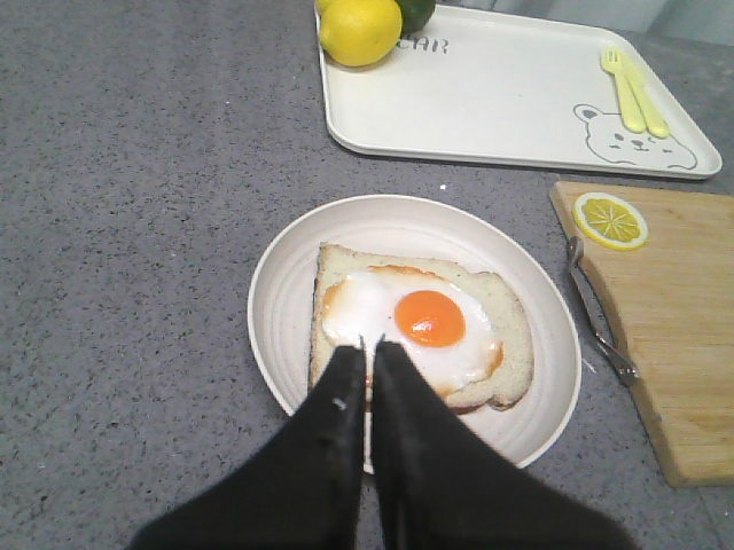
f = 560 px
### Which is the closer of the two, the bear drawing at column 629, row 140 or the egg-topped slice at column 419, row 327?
It looks like the egg-topped slice is nearer.

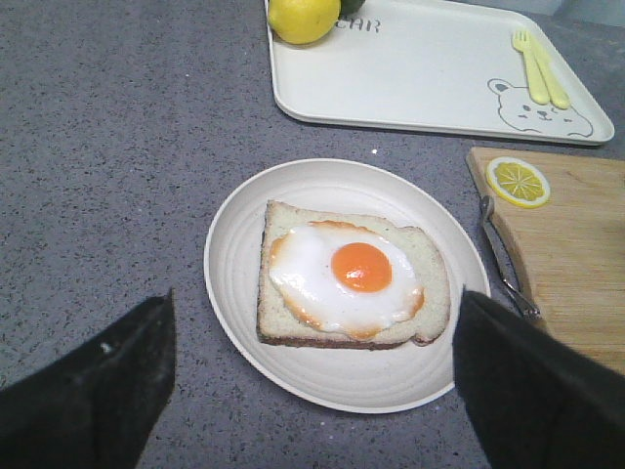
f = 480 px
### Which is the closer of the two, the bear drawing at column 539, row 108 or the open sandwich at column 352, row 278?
It looks like the open sandwich is nearer.

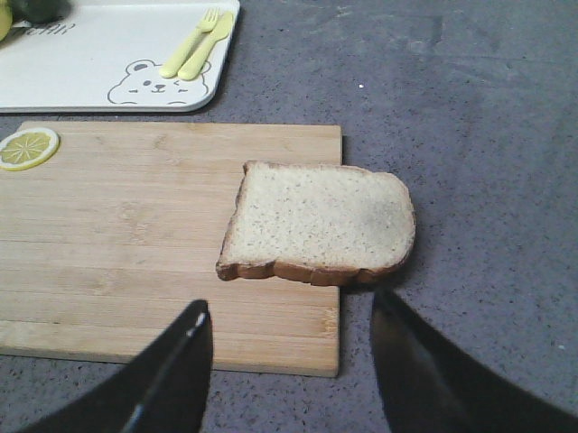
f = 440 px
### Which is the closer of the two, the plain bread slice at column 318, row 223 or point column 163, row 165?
It looks like the plain bread slice at column 318, row 223 is nearer.

